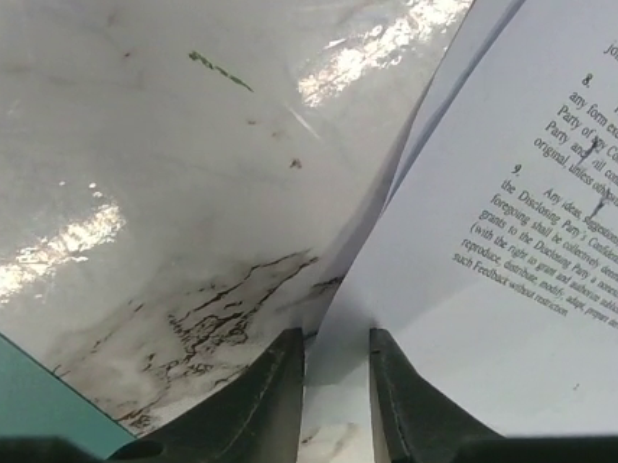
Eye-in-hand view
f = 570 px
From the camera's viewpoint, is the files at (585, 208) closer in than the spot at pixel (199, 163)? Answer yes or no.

no

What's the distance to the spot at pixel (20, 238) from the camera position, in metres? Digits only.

0.125

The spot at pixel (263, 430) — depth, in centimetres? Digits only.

8.6

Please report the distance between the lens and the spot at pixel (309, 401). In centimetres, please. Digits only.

16.4

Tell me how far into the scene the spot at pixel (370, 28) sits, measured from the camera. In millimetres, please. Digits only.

118

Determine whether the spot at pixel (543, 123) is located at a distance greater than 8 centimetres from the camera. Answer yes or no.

yes

